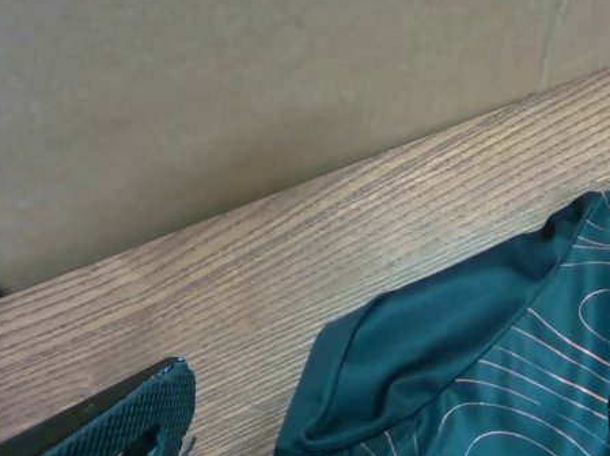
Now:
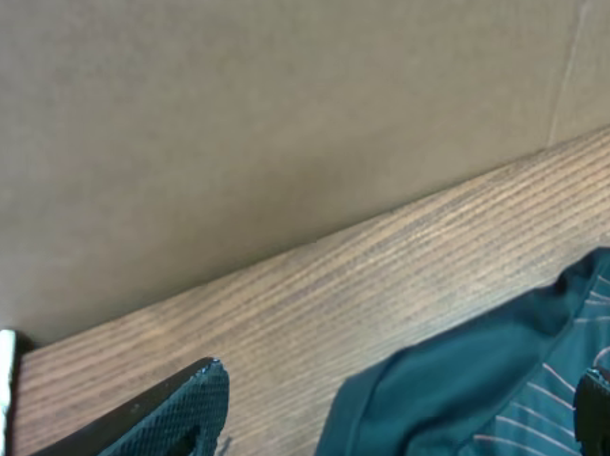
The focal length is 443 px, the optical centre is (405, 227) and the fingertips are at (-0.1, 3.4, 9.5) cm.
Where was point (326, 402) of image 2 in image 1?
[306, 347]
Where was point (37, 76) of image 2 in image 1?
out of view
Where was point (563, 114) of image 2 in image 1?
[555, 53]
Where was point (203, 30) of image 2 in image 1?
out of view
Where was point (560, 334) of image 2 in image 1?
[546, 279]
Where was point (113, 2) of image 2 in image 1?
out of view
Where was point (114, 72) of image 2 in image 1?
out of view
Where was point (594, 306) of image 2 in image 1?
[581, 250]
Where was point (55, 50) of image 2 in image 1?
out of view
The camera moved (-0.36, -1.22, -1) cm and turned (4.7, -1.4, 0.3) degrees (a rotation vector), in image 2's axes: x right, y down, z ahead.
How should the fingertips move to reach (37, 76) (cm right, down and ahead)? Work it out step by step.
Same point in image 1: out of view, so can't triangulate
Depth by eye ≈ 16.7 cm
Right of the camera ≈ -14.1 cm
Down from the camera ≈ -5.8 cm
From the fingertips = (right, down, depth) - fingertips = (-14.1, -5.8, 16.7) - (-0.1, 3.4, 9.5) = (-14.0, -9.2, 7.2) cm
Between the fingers? no
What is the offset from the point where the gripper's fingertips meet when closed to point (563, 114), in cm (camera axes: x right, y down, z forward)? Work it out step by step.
Same point in image 1: (555, 53)
Lens distortion: small, but there's too little parallax to triangulate reliably
Depth by eye ≈ 31.0 cm
Right of the camera = (x - centre x) × depth / focal length = (563 - 405) × 31.0 / 443 = 11.1 cm
Down from the camera = (y - centre y) × depth / focal length = (114 - 227) × 31.0 / 443 = -7.9 cm
From the fingertips = (right, down, depth) - fingertips = (11.1, -7.9, 31.0) - (-0.1, 3.4, 9.5) = (11.2, -11.3, 21.5) cm
Between the fingers? no
